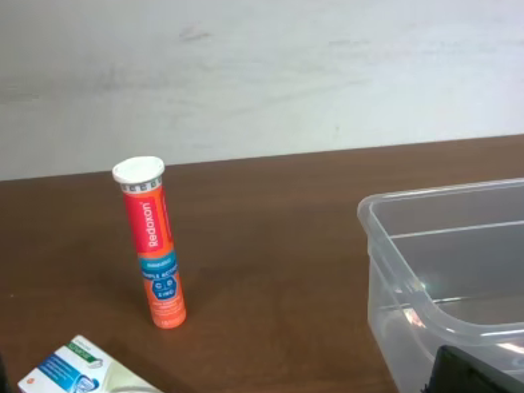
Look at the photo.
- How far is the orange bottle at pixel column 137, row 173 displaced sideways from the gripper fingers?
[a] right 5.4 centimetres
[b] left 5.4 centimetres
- b
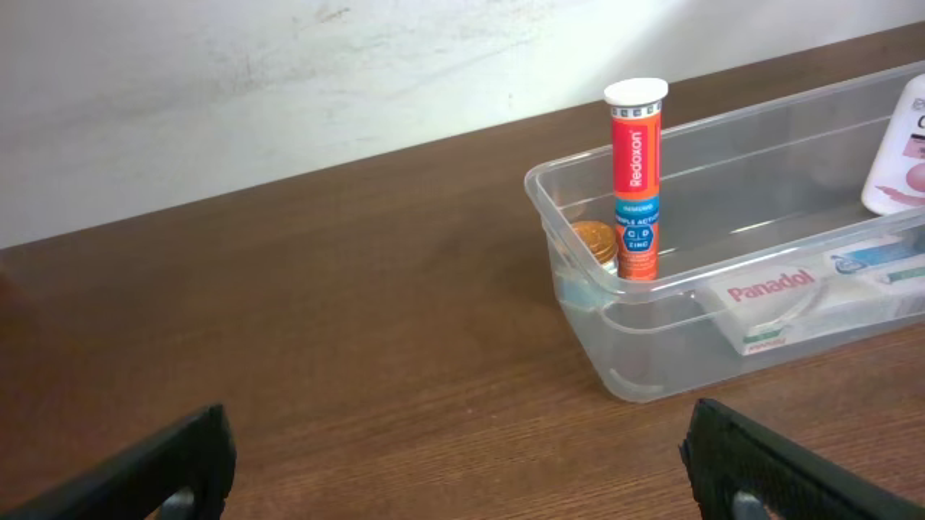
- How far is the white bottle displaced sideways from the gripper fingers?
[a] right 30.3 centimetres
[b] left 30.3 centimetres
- a
